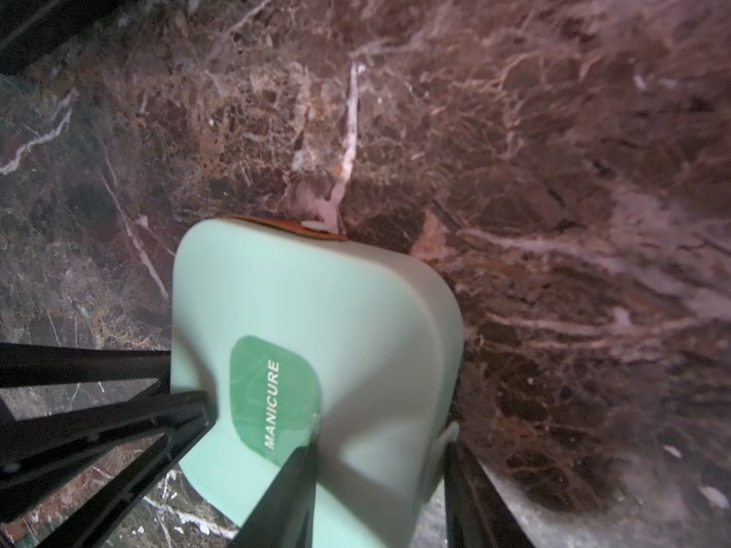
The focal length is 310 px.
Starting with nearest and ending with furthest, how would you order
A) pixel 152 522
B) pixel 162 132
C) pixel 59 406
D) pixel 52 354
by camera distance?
pixel 52 354, pixel 162 132, pixel 152 522, pixel 59 406

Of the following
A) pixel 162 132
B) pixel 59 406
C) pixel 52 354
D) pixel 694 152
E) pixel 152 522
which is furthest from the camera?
pixel 59 406

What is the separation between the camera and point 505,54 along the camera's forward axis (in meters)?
0.082

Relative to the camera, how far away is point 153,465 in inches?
4.39

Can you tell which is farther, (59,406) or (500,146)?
(59,406)

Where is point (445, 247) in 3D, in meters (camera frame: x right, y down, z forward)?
(0.025, -0.008, 0.095)

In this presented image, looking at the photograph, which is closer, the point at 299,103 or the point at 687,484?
the point at 687,484

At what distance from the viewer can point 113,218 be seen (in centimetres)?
18.7

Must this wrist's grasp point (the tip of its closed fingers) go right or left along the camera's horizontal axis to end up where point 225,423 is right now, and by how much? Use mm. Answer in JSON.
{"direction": "left", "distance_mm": 56}

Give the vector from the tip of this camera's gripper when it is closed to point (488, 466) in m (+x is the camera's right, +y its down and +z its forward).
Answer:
(0.035, 0.006, 0.003)

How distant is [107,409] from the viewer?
0.336ft

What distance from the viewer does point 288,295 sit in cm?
9.3

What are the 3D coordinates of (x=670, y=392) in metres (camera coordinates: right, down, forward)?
(0.076, 0.027, 0.073)

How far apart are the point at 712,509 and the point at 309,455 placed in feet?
0.335

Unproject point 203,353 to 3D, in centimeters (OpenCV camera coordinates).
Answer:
(-6.0, 2.8, 11.6)

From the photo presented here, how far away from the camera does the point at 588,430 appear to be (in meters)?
0.082

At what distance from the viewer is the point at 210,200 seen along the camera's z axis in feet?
0.474

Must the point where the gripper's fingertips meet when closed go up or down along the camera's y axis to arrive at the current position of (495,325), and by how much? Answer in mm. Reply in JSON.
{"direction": "up", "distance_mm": 38}

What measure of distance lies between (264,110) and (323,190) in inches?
1.58

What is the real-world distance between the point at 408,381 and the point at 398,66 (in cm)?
8.7

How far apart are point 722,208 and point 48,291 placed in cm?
36.9

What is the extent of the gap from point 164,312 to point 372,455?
5.78 inches

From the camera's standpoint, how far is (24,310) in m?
0.272

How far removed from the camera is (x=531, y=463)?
90 millimetres

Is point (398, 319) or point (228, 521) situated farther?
point (228, 521)

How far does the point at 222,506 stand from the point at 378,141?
0.146m

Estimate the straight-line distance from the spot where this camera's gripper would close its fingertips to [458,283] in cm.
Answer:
5.5
